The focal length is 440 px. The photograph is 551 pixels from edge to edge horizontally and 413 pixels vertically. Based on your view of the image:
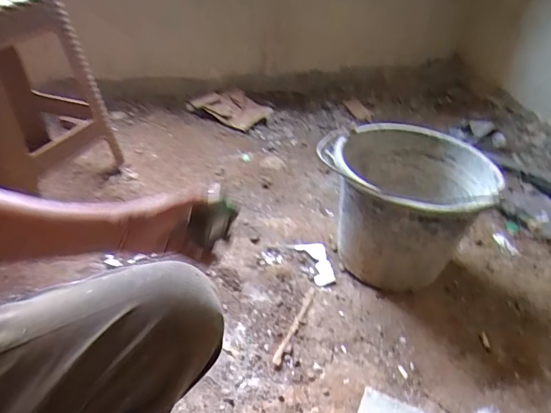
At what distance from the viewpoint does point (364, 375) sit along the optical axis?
0.771 meters

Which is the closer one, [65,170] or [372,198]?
[372,198]

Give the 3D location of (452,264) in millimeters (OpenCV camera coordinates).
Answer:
(427, 141, 1055)

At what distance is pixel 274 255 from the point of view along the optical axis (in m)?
0.999

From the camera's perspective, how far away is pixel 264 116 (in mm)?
1540

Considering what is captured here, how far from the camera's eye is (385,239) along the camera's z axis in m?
0.849

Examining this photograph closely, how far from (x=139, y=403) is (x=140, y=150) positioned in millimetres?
1044

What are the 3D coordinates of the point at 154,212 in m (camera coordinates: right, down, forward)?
(-0.152, 0.007, 0.549)

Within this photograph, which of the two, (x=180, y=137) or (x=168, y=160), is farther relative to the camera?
(x=180, y=137)

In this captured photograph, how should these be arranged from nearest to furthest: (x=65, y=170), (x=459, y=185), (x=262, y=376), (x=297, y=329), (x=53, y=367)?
1. (x=53, y=367)
2. (x=262, y=376)
3. (x=297, y=329)
4. (x=459, y=185)
5. (x=65, y=170)

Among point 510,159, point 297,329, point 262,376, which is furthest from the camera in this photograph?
point 510,159

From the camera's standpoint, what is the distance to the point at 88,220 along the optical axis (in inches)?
20.50

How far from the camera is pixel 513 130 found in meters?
1.605

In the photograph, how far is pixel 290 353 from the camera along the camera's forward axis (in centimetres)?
80.4

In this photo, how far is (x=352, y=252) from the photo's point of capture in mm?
932

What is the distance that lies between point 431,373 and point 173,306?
0.566 metres

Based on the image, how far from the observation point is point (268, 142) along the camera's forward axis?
144.2 cm

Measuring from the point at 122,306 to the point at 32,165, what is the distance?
28.02 inches

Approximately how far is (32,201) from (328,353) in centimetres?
55.8

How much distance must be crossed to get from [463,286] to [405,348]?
0.260 m

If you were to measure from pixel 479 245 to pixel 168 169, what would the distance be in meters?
0.849

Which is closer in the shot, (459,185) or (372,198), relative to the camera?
(372,198)

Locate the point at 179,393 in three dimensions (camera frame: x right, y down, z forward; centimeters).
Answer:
(-8.6, 16.8, 39.1)
